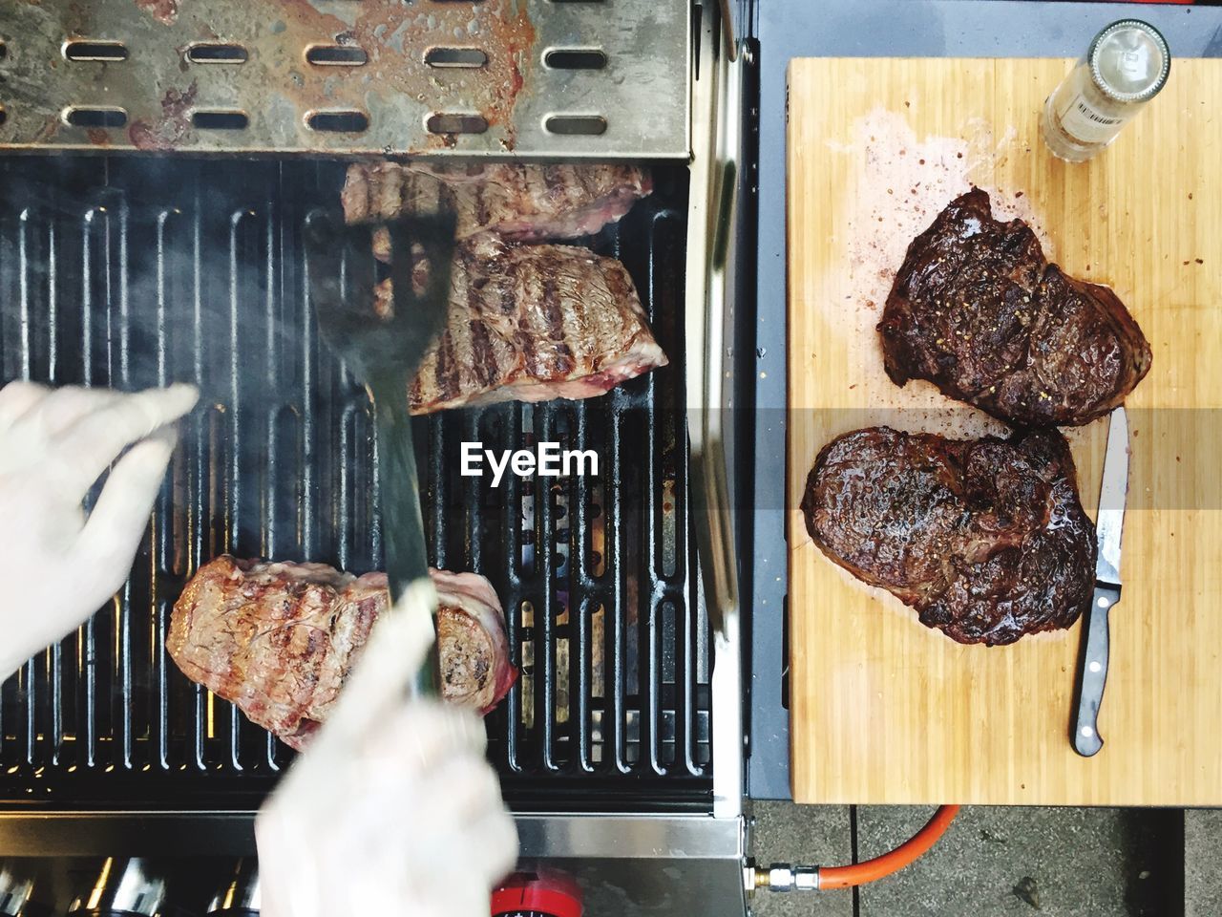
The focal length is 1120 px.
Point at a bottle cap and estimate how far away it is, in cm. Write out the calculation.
Position in the image: (1129, 60)
Edges: (1111, 25), (1150, 98)
Apparent span = sqrt((1150 - 1111)^2 + (98 - 25)^2) = 83 px
True span ≈ 4.7 cm
Distance from the camera = focal length * true span / apparent span = 1120 * 4.7 / 83 = 63.4 cm
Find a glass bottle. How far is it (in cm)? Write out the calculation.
Position in the image: (1105, 90)
Edges: (1052, 152), (1156, 30)
Apparent span = sqrt((1156 - 1052)^2 + (152 - 30)^2) = 160 px
True span ≈ 9.2 cm
Distance from the camera = focal length * true span / apparent span = 1120 * 9.2 / 160 = 64.4 cm
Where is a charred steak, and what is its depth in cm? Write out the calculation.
Position in the image: (321, 638)
Edges: (166, 636), (506, 643)
Apparent span = sqrt((506 - 166)^2 + (643 - 636)^2) = 340 px
True span ≈ 20.8 cm
Distance from the camera = focal length * true span / apparent span = 1120 * 20.8 / 340 = 68.5 cm
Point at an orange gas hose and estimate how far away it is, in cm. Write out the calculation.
Position in the image: (893, 857)
Edges: (820, 887), (958, 812)
Apparent span = sqrt((958 - 820)^2 + (887 - 812)^2) = 157 px
True span ≈ 10.5 cm
Distance from the camera = focal length * true span / apparent span = 1120 * 10.5 / 157 = 74.9 cm
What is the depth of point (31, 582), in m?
0.658
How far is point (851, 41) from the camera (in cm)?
75.1
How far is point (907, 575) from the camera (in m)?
0.700
